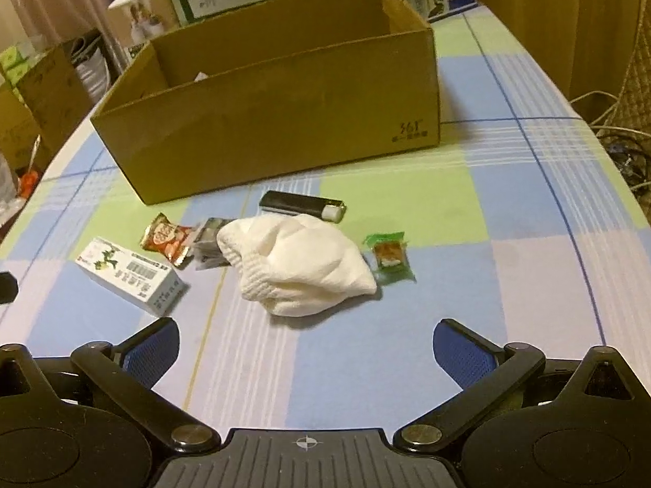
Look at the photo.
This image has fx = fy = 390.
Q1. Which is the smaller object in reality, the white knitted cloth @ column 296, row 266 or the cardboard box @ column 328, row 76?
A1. white knitted cloth

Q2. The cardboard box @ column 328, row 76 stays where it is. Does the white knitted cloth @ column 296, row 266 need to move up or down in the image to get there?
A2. up

